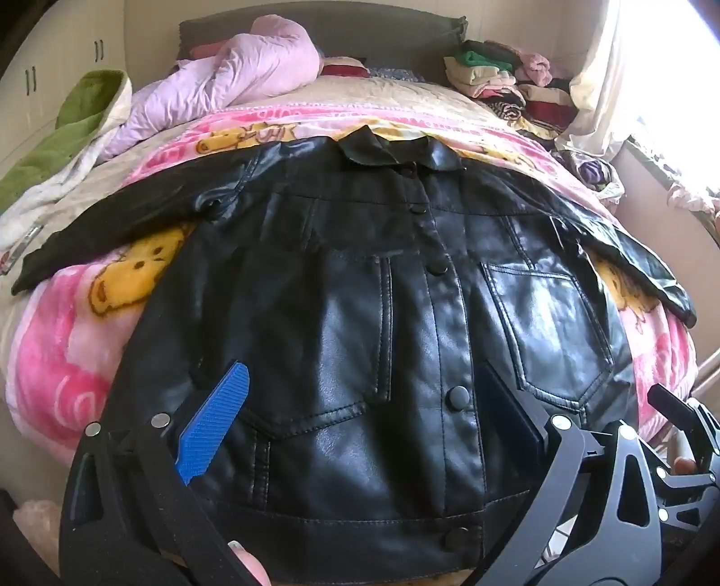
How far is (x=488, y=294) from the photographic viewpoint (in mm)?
218

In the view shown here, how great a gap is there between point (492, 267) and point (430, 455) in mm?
182

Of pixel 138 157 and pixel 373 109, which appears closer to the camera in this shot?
pixel 138 157

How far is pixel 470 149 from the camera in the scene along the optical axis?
0.499 metres

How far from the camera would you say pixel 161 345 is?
0.151 meters

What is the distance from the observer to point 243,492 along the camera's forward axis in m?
0.109

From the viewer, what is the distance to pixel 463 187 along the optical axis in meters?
0.359

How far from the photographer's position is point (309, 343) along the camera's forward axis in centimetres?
17.0

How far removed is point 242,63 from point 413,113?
0.593m

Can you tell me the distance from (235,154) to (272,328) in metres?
0.284

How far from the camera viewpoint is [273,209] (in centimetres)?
28.1

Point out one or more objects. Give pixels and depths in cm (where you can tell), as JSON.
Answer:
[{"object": "pink cartoon blanket", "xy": [68, 361]}, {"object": "black leather jacket", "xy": [360, 293], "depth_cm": 20.1}]

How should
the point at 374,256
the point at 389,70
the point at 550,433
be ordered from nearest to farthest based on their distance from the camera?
the point at 550,433 < the point at 374,256 < the point at 389,70

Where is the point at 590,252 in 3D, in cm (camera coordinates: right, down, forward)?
(31.6, -5.3, 28.0)

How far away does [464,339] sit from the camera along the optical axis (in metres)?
0.190

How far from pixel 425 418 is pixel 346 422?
4.8cm

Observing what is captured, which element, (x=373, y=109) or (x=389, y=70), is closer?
(x=373, y=109)

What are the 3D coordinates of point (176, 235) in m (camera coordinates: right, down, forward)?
(-0.202, -0.063, 0.253)
